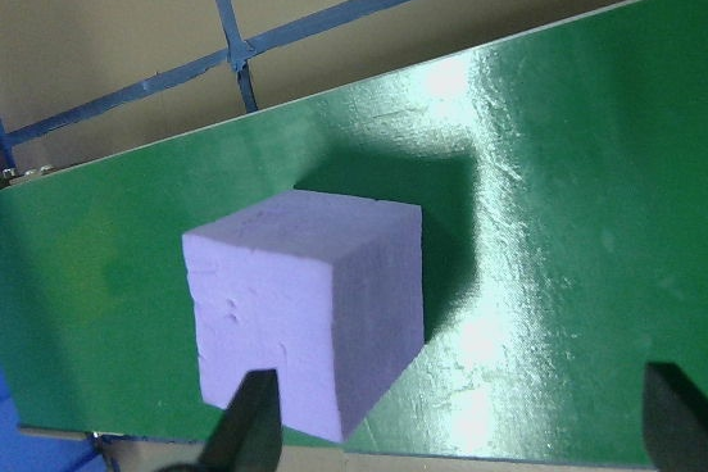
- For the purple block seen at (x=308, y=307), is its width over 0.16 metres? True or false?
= False.
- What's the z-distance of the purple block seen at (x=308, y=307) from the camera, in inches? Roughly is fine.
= 7
